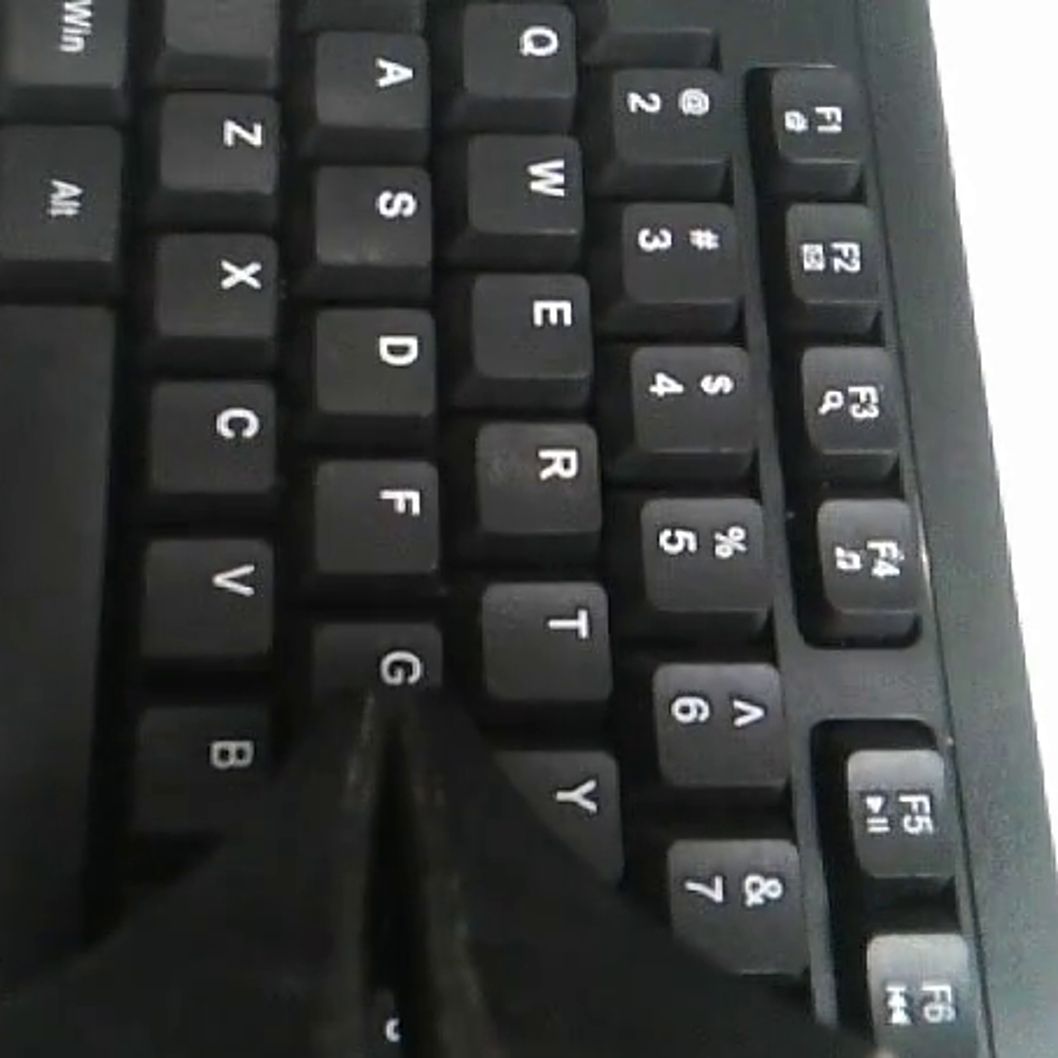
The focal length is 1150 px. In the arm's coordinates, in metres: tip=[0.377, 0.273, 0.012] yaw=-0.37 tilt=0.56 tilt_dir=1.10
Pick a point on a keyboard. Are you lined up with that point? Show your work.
Keyboard: pixel (294, 355)
Where the gripper would land: (384, 831)
Error right in the picture ≈ -0.011 m
Error up in the picture ≈ 0.055 m
Picture right, in the arm's axes = (cos(yaw), sin(yaw)) = (cos(-0.37), sin(-0.37)) = (0.932, -0.362)
Picture up, in the arm's axes = (-sin(yaw), cos(yaw)) = (0.362, 0.932)
Move = error right × picture right + error up × picture up = -0.011 × (0.932, -0.362) + 0.055 × (0.362, 0.932) = (0.010, 0.055) m
New position = tip + move = (0.377, 0.273) + (0.010, 0.055) = (0.387, 0.328) m
Distance to move = √(0.010² + 0.055²) = 0.056 m
Lined up (within 0.02 m)? 0.056 ≥ 0.02, so no
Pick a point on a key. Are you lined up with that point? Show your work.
Key: pixel (52, 187)
Where the gripper would land: (384, 831)
Error right in the picture ≈ -0.041 m
Error up in the picture ≈ 0.075 m
Picture right, in the arm's axes = (cos(yaw), sin(yaw)) = (cos(-0.37), sin(-0.37)) = (0.932, -0.362)
Picture up, in the arm's axes = (-sin(yaw), cos(yaw)) = (0.362, 0.932)
Move = error right × picture right + error up × picture up = -0.041 × (0.932, -0.362) + 0.075 × (0.362, 0.932) = (-0.011, 0.085) m
New position = tip + move = (0.377, 0.273) + (-0.011, 0.085) = (0.366, 0.358) m
Distance to move = √((-0.011)² + 0.085²) = 0.086 m
Lined up (within 0.02 m)? 0.086 ≥ 0.02, so no
